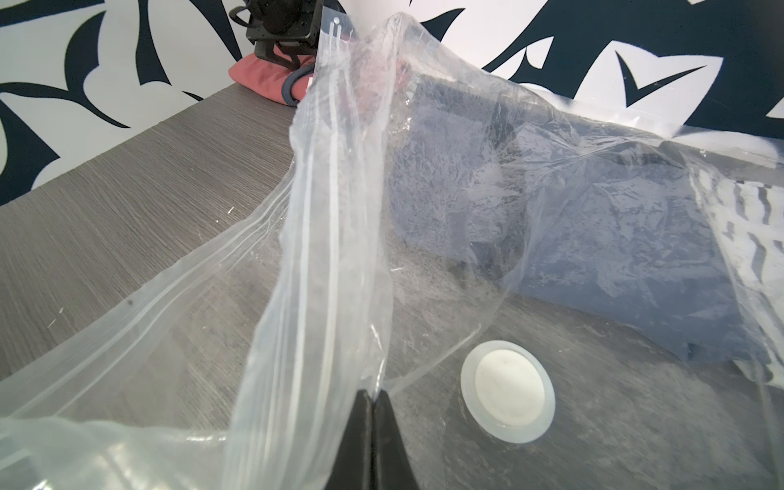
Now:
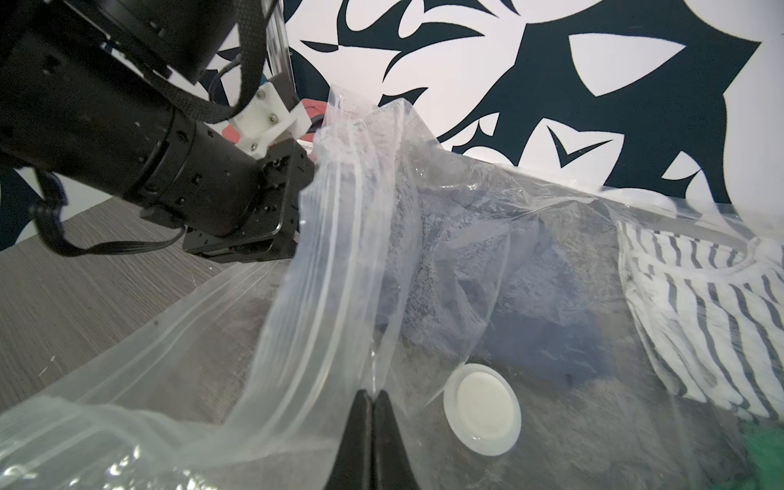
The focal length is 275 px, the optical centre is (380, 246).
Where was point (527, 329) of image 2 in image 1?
[568, 298]
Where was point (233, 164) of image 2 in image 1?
moved
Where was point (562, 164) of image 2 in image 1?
[629, 102]
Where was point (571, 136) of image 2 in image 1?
[647, 64]
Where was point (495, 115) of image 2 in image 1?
[548, 41]
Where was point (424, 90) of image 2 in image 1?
[459, 11]
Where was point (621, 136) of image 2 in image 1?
[718, 60]
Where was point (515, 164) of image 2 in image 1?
[566, 104]
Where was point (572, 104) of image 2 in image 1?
[654, 18]
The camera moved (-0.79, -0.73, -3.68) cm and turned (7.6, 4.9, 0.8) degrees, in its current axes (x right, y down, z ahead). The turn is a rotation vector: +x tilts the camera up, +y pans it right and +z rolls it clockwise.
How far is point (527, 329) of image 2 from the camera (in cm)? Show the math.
Same point in image 1: (568, 298)
Lens distortion: small
Without the rotation = (568, 298) rotated by (-7.6, -4.9, -0.8) degrees = (542, 331)
Disparity in x = 542 − 527 = 15 px
Pixels from centre = 542 − 380 = 162 px
Depth = (focal length × move right − pixels from centre × move ahead) ÷ disparity = (275 × (-0.79) − 162 × (-3.68)) ÷ 15 = (-217.25 − (-596.16)) ÷ 15 = 378.91 ÷ 15 = 25.3 cm
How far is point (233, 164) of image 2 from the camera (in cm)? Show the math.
Same point in image 1: it moved, so can't triangulate
Depth ≈ 15.3 cm
